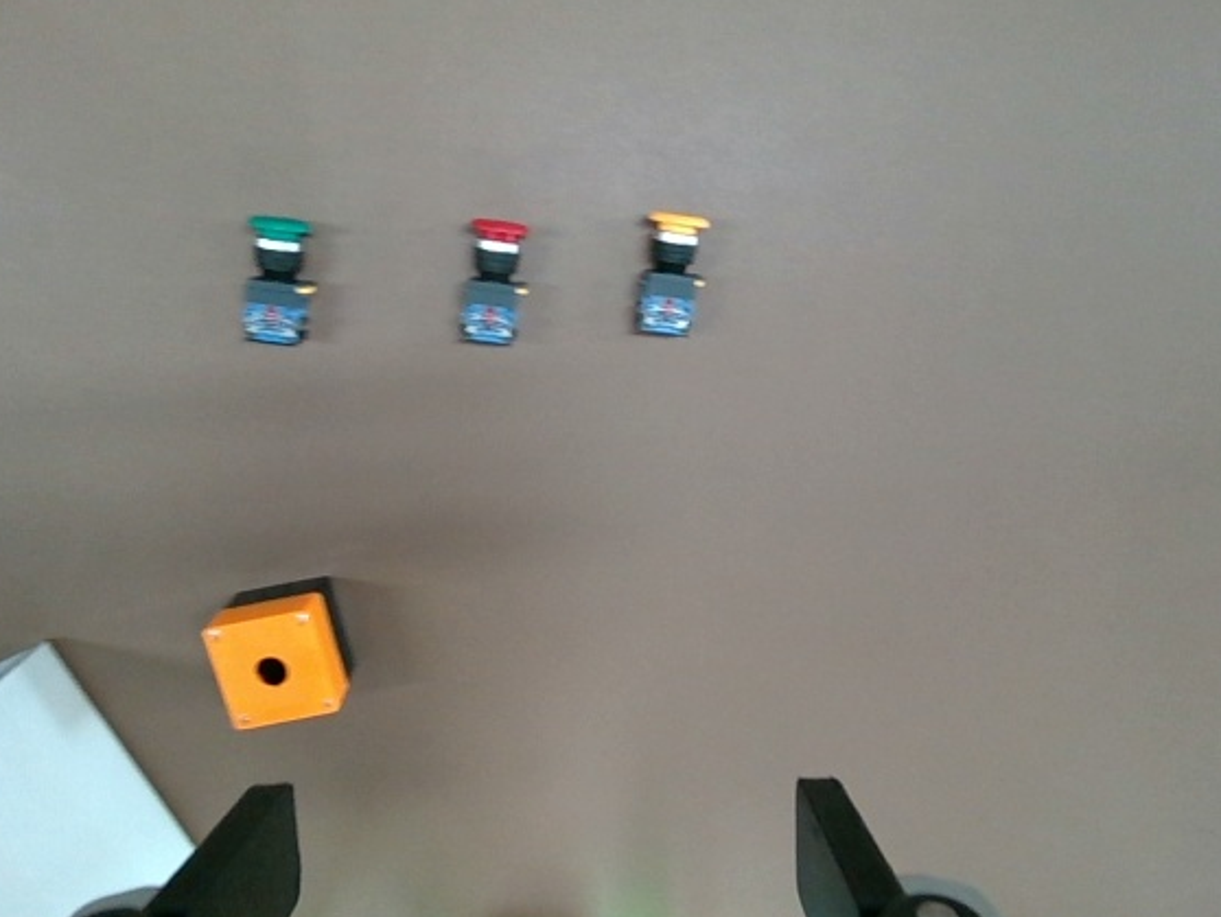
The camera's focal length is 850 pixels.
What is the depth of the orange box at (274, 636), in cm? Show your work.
True span ≈ 9.5 cm
Edges: (263, 588), (293, 718)
Span in the image = √((293 − 263)² + (718 − 588)²) = 133 px
Depth = focal length × true span / span in the image = 850 × 9.5 / 133 = 60.7 cm
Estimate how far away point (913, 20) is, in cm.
54.1
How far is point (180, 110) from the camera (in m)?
0.526
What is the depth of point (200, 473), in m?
0.590
